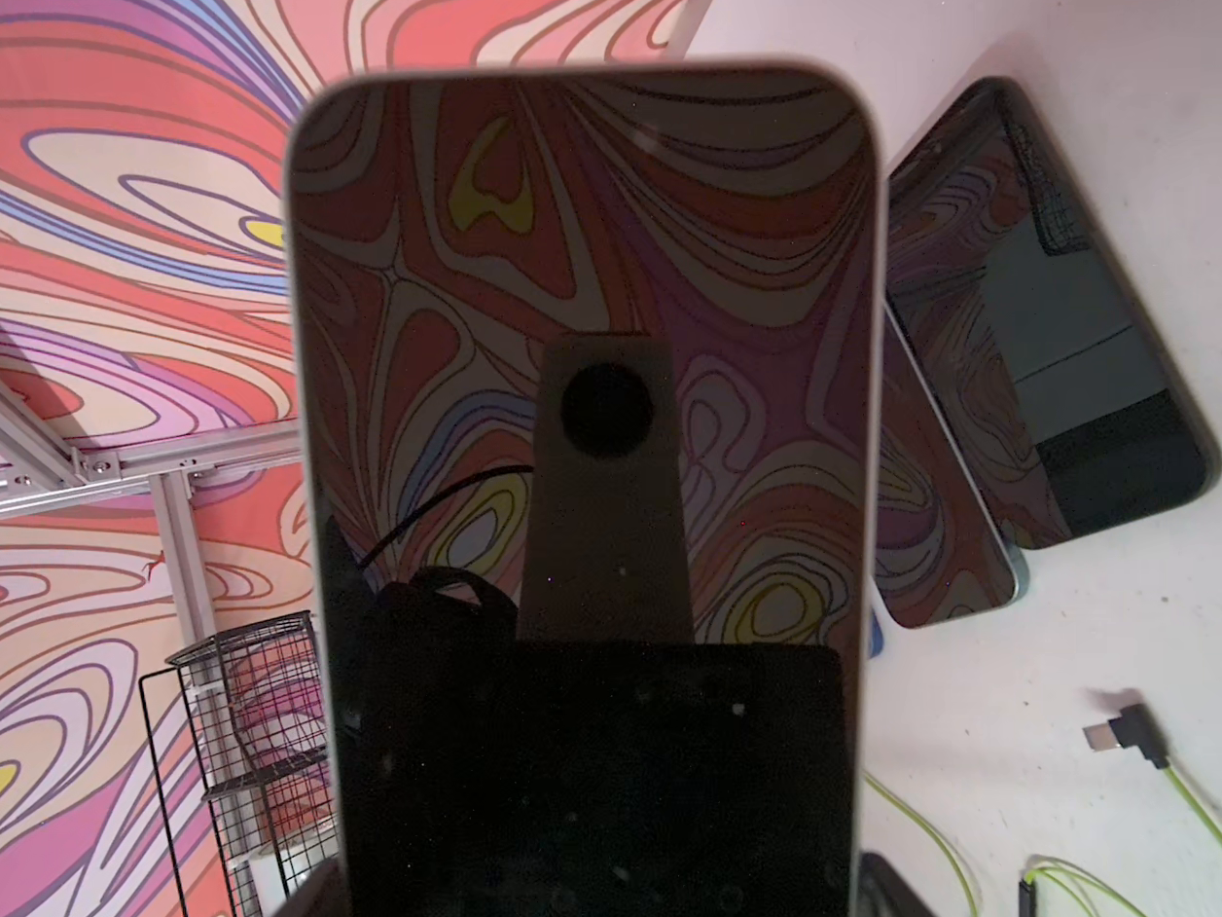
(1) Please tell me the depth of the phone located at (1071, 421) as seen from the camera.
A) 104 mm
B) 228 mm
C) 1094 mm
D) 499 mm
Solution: B
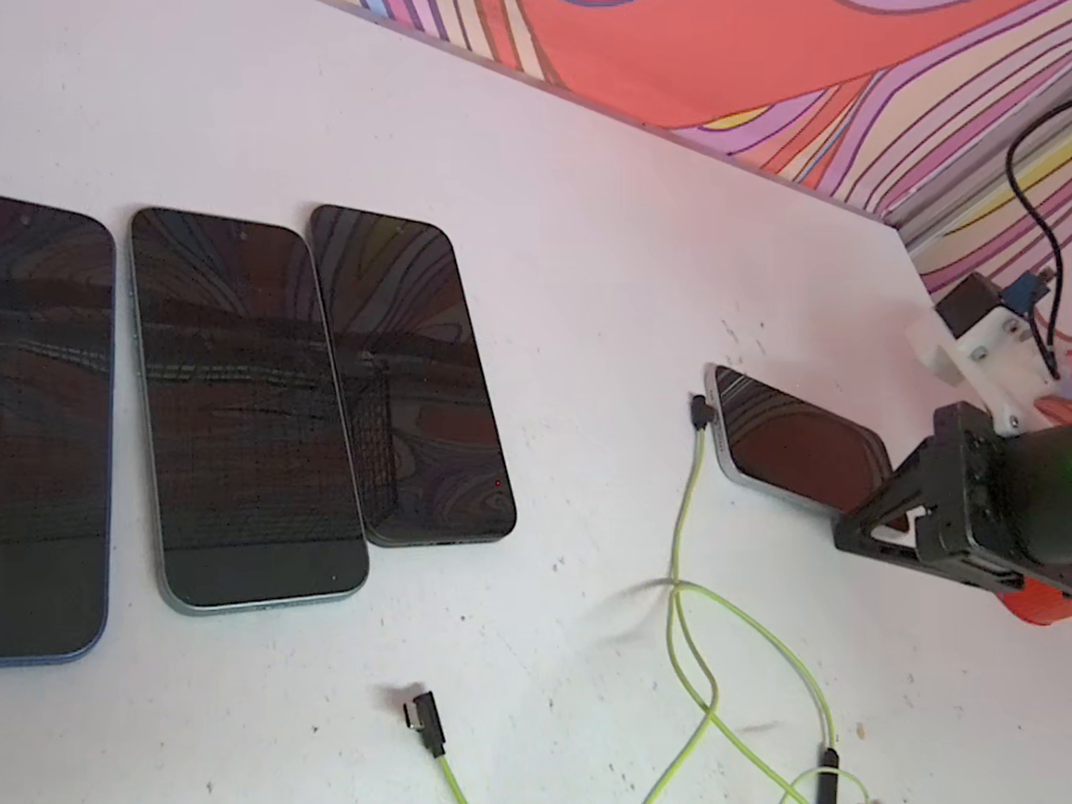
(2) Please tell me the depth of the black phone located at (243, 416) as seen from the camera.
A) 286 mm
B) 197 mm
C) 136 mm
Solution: A
